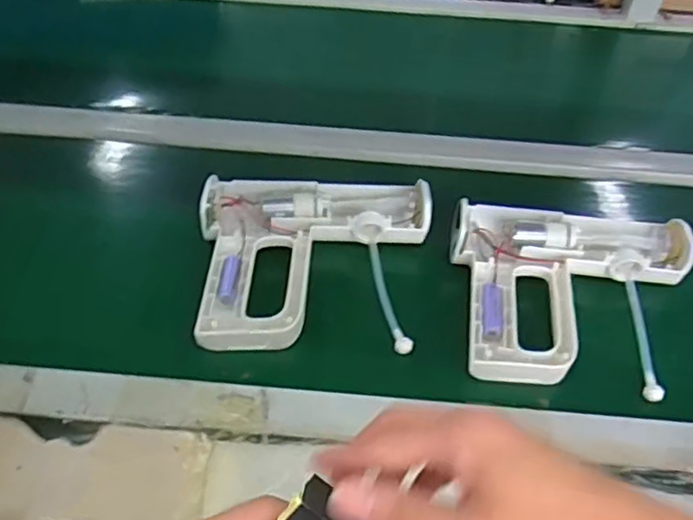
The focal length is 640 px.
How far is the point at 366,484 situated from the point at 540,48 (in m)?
1.033

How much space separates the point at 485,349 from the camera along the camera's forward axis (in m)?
0.533

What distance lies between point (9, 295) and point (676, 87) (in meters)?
1.156

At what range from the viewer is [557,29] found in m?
1.100

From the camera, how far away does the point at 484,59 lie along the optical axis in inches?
48.03

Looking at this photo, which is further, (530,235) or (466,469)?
(530,235)

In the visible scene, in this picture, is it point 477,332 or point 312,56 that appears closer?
point 477,332

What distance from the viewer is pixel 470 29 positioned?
3.908ft

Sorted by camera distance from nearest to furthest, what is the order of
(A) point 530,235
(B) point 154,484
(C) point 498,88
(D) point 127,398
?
(B) point 154,484
(D) point 127,398
(A) point 530,235
(C) point 498,88

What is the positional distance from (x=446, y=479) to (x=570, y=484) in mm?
48

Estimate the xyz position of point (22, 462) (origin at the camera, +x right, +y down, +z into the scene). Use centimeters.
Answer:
(-24.0, 15.0, 46.9)

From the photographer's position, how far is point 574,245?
2.002 ft

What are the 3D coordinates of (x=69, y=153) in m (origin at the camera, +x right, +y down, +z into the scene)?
(-0.347, -0.133, 0.794)

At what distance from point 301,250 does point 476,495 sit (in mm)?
359

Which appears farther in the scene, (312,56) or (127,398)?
(312,56)

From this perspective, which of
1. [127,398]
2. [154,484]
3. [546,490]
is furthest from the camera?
[127,398]

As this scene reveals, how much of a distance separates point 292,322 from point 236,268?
7.8 centimetres

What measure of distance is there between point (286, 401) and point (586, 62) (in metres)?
0.888

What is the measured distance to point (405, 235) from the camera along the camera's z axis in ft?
2.021

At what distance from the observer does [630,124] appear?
48.32 inches

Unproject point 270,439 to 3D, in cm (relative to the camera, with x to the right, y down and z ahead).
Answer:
(-5.7, 13.5, 48.2)

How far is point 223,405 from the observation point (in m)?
0.511

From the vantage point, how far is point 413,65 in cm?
129.6
